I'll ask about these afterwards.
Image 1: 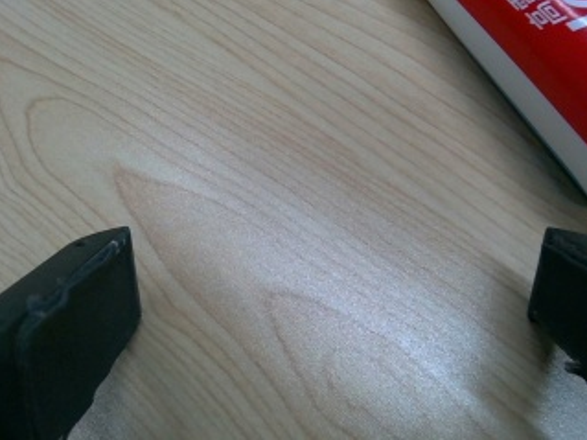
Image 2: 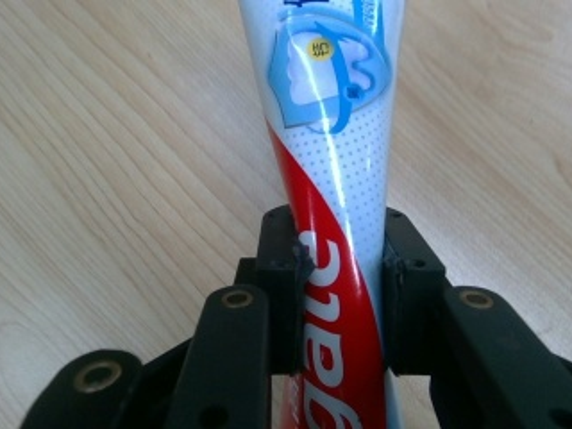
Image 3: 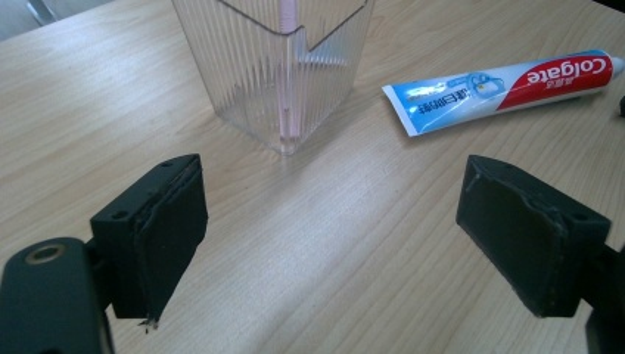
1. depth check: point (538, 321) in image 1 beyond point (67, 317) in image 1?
Yep
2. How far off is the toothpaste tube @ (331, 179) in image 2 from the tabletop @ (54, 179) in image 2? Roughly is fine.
17 cm
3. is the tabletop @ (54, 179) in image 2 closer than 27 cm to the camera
Yep
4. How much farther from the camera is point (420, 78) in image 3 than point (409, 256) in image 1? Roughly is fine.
20 cm
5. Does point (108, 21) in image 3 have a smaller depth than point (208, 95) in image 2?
Nope
